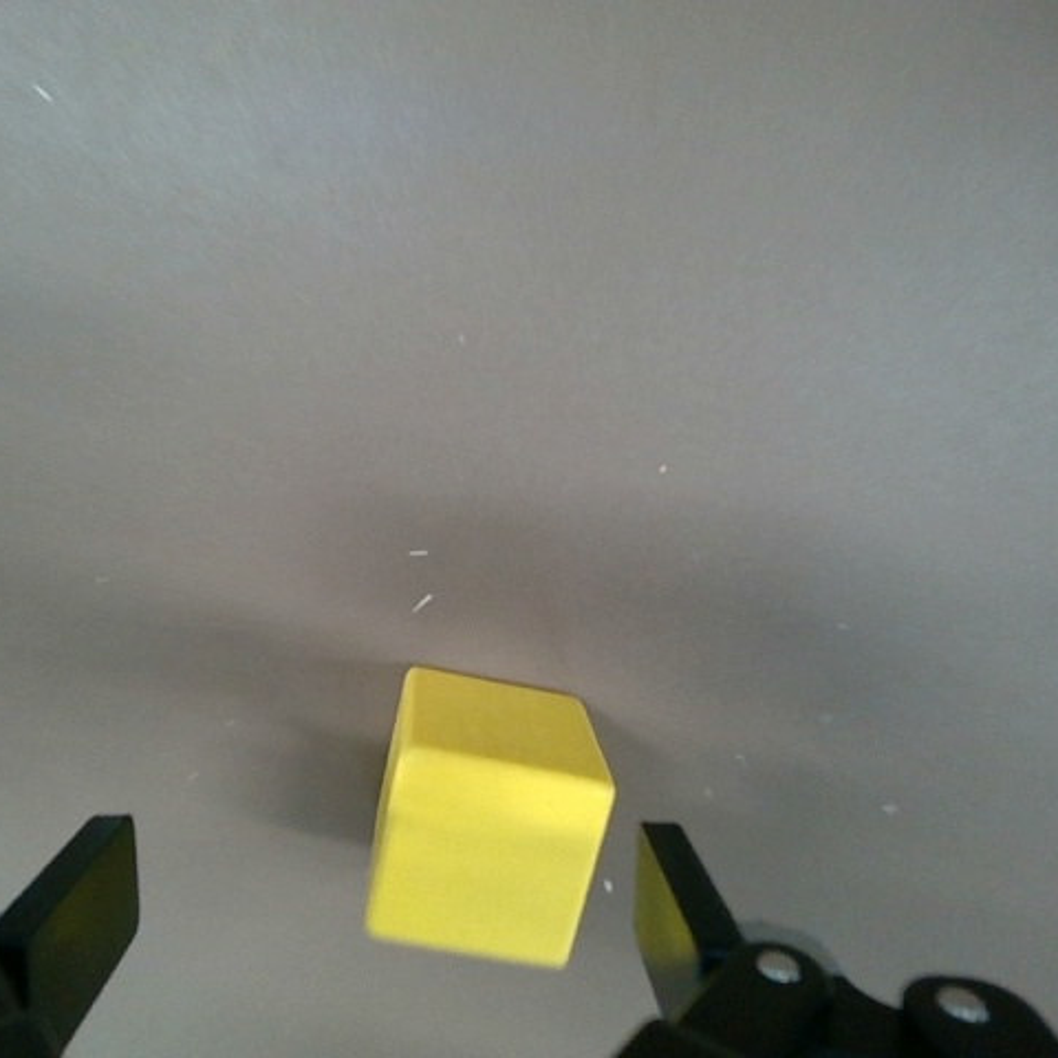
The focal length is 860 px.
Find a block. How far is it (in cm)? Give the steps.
Location: (488, 816)
Opposite edges: (467, 954), (519, 685)
Span in the image = √((519 - 467)² + (954 - 685)²) = 274 px
True span ≈ 6.6 cm
Distance from the camera = focal length · true span / span in the image = 860 · 6.6 / 274 = 20.7 cm
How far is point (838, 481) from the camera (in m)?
0.221
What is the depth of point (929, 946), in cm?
25.3
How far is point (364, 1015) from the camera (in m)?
0.260
